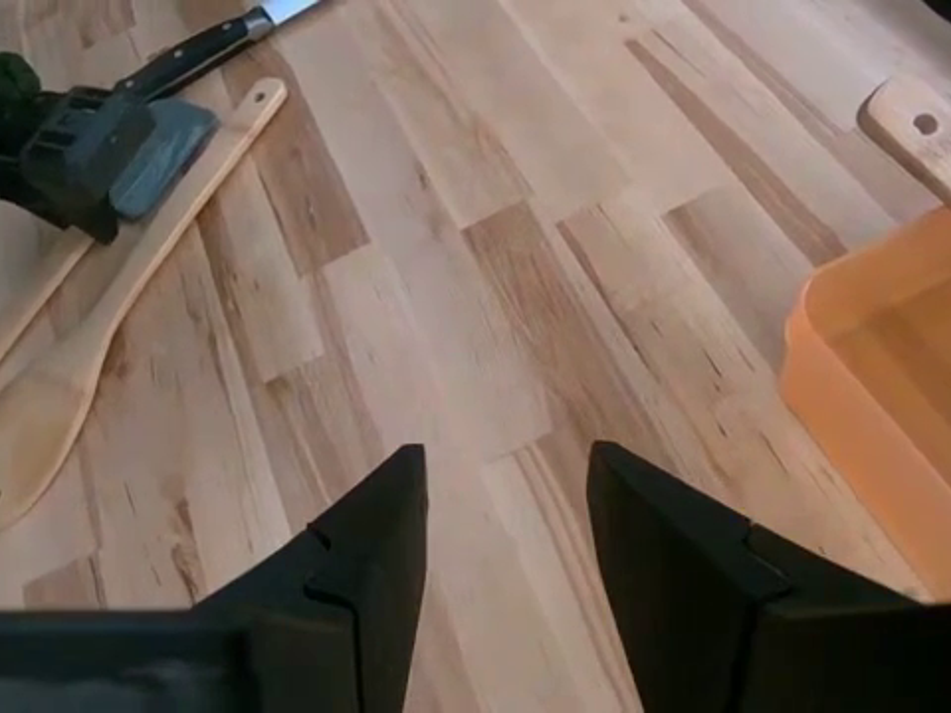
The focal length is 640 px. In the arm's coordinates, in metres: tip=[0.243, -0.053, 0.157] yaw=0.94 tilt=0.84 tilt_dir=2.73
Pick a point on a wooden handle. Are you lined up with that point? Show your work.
Wooden handle: pixel (950, 159)
Spot straight below the gripper: (581, 579)
Error right in the image ~ 0.136 m
Error up in the image ~ 0.120 m
Image right, in the arm's axes = (cos(yaw), sin(yaw)) = (cos(0.94), sin(0.94)) = (0.590, 0.808)
Image up, in the arm's axes = (-sin(yaw), cos(yaw)) = (-0.808, 0.590)
Move = error right * image right + error up * image up = 0.136 * (0.590, 0.808) + 0.120 * (-0.808, 0.590) = (-0.017, 0.181) m
Goal = tip + move = (0.243, -0.053) + (-0.017, 0.181) = (0.226, 0.128) m
Length of the move = sqrt((-0.017)**2 + 0.181**2) = 0.182 m
Lined up (within 0.02 m)? 0.182 >= 0.02, so no
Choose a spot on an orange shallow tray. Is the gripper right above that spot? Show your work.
Orange shallow tray: pixel (940, 367)
Spot straight below the gripper: (581, 579)
Error right in the image ~ 0.153 m
Error up in the image ~ 0.080 m
Image right, in the arm's axes = (cos(yaw), sin(yaw)) = (cos(0.94), sin(0.94)) = (0.590, 0.808)
Image up, in the arm's axes = (-sin(yaw), cos(yaw)) = (-0.808, 0.590)
Move = error right * image right + error up * image up = 0.153 * (0.590, 0.808) + 0.080 * (-0.808, 0.590) = (0.026, 0.171) m
Goal = tip + move = (0.243, -0.053) + (0.026, 0.171) = (0.269, 0.118) m
Length of the move = sqrt(0.026**2 + 0.171**2) = 0.173 m
Lined up (within 0.02 m)? 0.173 >= 0.02, so no
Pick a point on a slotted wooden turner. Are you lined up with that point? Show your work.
Slotted wooden turner: pixel (30, 424)
Spot straight below the gripper: (581, 579)
Error right in the image ~ -0.271 m
Error up in the image ~ 0.078 m
Image right, in the arm's axes = (cos(yaw), sin(yaw)) = (cos(0.94), sin(0.94)) = (0.590, 0.808)
Image up, in the arm's axes = (-sin(yaw), cos(yaw)) = (-0.808, 0.590)
Move = error right * image right + error up * image up = -0.271 * (0.590, 0.808) + 0.078 * (-0.808, 0.590) = (-0.223, -0.173) m
Goal = tip + move = (0.243, -0.053) + (-0.223, -0.173) = (0.020, -0.226) m
Length of the move = sqrt((-0.223)**2 + (-0.173)**2) = 0.282 m
Lined up (within 0.02 m)? 0.282 >= 0.02, so no
